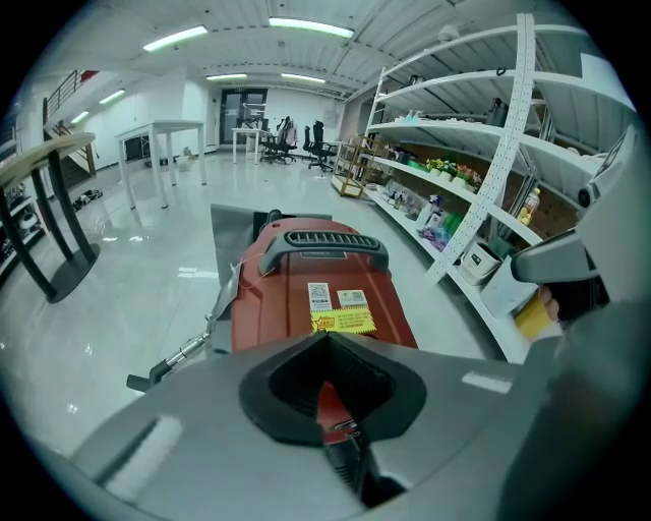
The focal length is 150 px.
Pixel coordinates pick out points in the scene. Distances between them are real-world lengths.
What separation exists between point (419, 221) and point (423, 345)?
100.4 centimetres

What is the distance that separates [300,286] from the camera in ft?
0.477

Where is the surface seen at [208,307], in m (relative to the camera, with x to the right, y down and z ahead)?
(-0.461, 0.198, 0.499)

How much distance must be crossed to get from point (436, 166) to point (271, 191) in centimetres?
170.9

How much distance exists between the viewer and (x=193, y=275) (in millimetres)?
590

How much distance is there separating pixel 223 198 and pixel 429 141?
235.2 centimetres

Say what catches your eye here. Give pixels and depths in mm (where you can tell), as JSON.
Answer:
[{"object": "dark floor nozzle", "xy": [152, 378]}, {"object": "red vacuum cleaner", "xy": [275, 296], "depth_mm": 136}]

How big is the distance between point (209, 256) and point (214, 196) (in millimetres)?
981

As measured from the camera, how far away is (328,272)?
0.165 metres

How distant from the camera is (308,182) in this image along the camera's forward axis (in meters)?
2.225

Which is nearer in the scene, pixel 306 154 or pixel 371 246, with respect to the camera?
pixel 371 246

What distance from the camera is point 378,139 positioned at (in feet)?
7.741

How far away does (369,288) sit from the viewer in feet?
0.536

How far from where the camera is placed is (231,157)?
3560 mm

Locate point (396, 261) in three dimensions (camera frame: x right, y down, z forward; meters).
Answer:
(0.497, 0.024, 1.019)

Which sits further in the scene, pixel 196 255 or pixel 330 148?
pixel 330 148

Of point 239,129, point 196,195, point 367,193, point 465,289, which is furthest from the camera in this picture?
point 239,129

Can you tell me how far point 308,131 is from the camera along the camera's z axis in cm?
423.7
